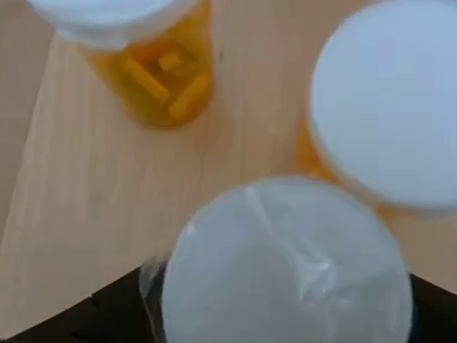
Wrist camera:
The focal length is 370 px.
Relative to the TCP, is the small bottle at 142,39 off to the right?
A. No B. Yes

A.

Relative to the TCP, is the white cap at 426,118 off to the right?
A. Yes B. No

A.

